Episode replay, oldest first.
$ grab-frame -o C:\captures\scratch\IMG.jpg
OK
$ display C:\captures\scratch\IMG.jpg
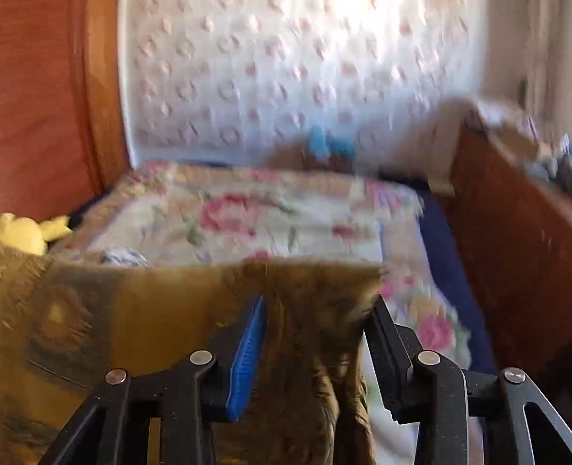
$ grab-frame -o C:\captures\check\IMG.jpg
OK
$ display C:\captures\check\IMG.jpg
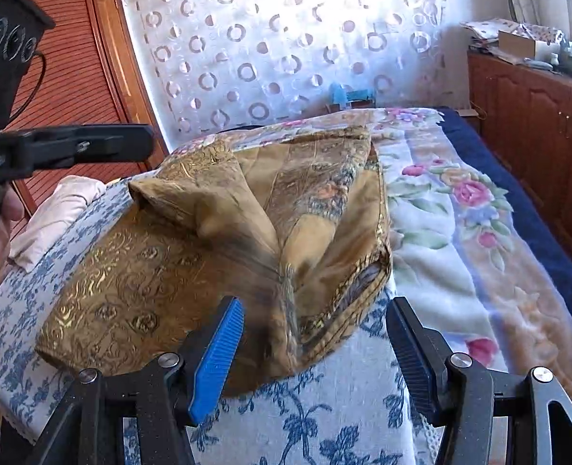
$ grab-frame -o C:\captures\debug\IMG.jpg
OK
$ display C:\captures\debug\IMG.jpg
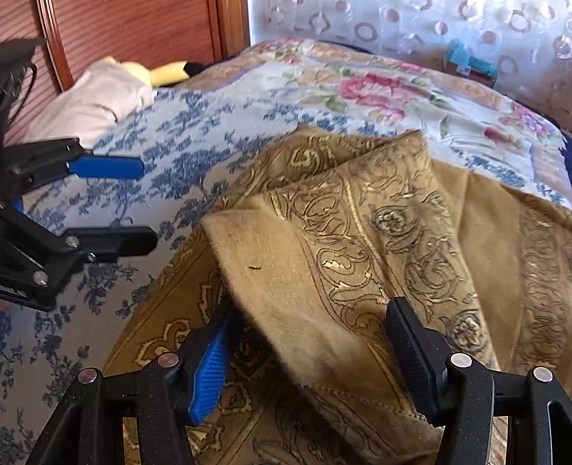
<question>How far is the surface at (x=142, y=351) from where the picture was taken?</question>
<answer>The surface at (x=142, y=351) sits about 0.12 meters away.</answer>
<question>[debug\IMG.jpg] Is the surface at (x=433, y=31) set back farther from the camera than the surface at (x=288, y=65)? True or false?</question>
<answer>True</answer>
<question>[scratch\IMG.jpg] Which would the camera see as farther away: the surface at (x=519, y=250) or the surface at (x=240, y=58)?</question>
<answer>I think the surface at (x=240, y=58).</answer>
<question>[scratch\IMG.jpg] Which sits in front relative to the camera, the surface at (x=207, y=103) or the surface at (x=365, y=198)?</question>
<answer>Closer: the surface at (x=365, y=198)</answer>
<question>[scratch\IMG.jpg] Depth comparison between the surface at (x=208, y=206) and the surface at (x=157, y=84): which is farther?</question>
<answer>The surface at (x=157, y=84) is the farther one.</answer>
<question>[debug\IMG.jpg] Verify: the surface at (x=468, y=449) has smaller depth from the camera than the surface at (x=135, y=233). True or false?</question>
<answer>True</answer>
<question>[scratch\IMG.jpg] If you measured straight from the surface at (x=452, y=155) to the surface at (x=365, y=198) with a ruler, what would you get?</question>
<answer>Estimated: 1.06 meters.</answer>
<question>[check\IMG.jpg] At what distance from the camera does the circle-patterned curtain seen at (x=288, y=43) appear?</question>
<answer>It's about 1.70 meters away.</answer>
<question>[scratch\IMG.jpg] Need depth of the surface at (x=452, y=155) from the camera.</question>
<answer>Somewhere near 1.77 meters.</answer>
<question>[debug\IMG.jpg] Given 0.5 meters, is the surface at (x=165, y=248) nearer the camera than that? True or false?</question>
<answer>True</answer>
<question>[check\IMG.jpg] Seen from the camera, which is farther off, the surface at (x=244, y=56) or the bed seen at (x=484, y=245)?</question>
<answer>Farther: the surface at (x=244, y=56)</answer>
